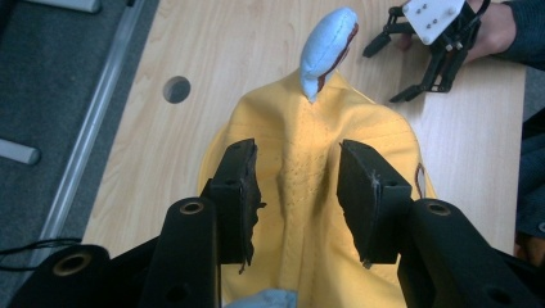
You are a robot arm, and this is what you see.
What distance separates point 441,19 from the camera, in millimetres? It's about 294 millimetres away.
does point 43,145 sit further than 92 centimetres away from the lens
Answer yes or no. Yes
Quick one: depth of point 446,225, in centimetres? It's roughly 6.4 centimetres from the lens.
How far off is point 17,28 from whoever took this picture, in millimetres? It's roughly 1384 millimetres from the lens.
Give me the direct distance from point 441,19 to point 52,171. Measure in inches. 57.2 inches or so.
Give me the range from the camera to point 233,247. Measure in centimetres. Around 8.0 centimetres.
